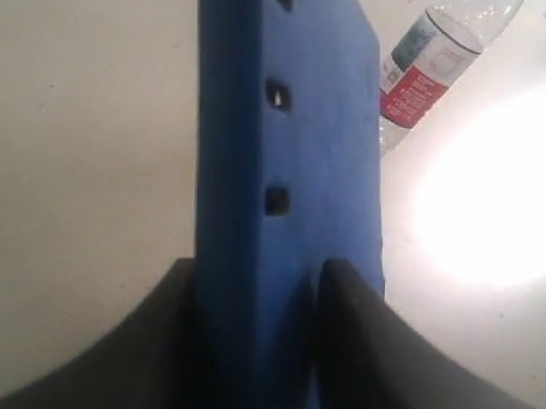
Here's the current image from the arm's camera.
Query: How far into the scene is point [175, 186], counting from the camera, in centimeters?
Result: 35.5 centimeters.
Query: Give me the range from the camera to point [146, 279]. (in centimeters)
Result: 29.6 centimeters.
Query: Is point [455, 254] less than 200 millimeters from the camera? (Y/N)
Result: N.
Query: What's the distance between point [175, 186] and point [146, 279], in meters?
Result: 0.078 meters.
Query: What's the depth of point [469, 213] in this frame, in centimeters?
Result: 51.9 centimeters.
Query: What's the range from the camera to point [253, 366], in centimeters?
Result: 9.7 centimeters.
